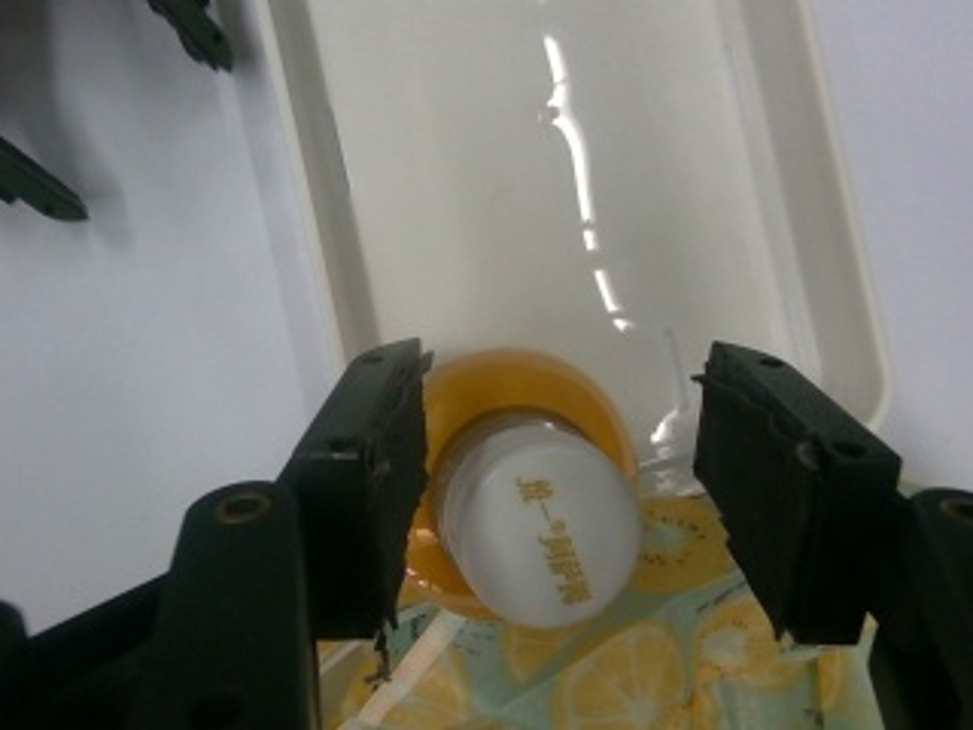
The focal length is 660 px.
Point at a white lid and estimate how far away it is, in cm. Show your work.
Location: (539, 521)
Edges: (468, 453), (612, 597)
Apparent size = sqrt((612 - 468)^2 + (597 - 453)^2) = 204 px
Actual size ≈ 3.9 cm
Depth = focal length * actual size / apparent size = 660 * 3.9 / 204 = 12.6 cm
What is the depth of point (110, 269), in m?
0.251
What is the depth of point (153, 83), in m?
0.255
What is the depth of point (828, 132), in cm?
25.4
